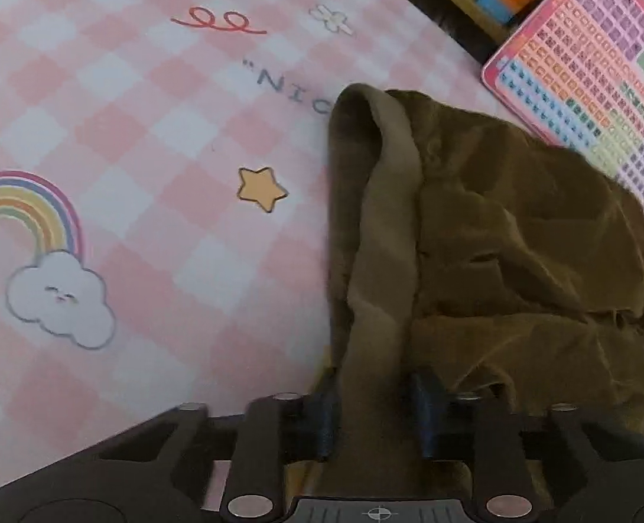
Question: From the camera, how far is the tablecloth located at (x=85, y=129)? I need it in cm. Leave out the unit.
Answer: 16.8

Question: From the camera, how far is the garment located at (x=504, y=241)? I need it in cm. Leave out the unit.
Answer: 18.2

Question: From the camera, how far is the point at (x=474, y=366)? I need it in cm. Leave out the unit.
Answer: 15.5

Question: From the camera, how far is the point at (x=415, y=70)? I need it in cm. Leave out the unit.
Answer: 33.3

